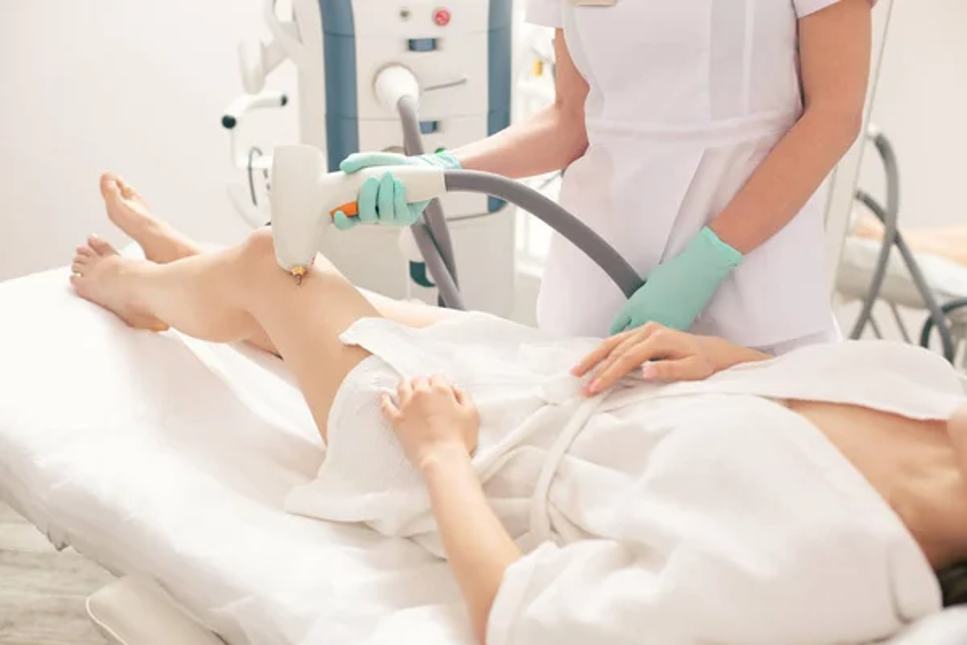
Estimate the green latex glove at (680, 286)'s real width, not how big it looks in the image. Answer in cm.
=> 9.6 cm wide.
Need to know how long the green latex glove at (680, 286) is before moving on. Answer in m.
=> It measures roughly 0.230 m.
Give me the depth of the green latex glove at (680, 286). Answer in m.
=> Its depth is about 2.480 m.
